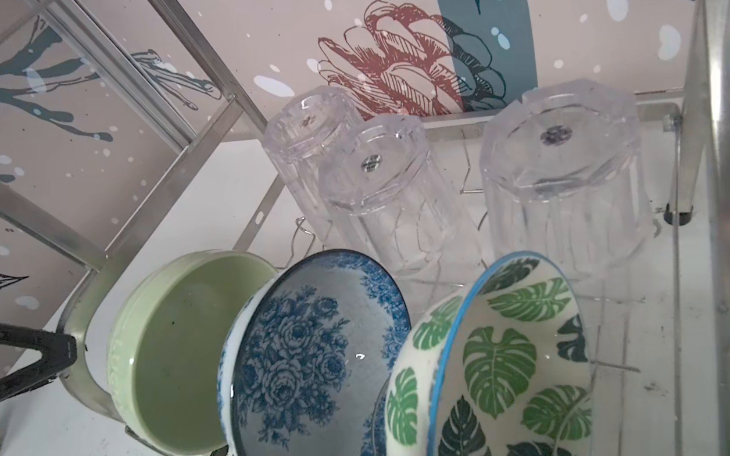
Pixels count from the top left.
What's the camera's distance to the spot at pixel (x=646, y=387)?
Approx. 20.7 cm
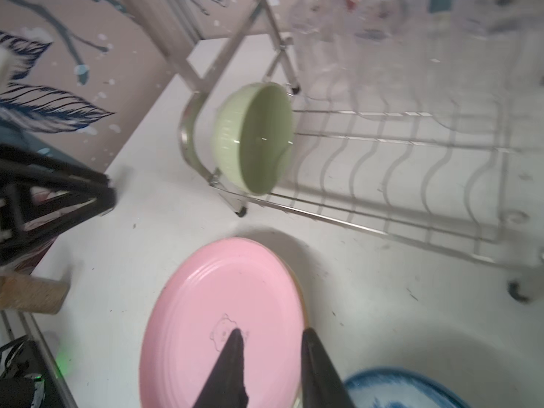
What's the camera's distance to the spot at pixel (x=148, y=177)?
Approx. 50.9 cm
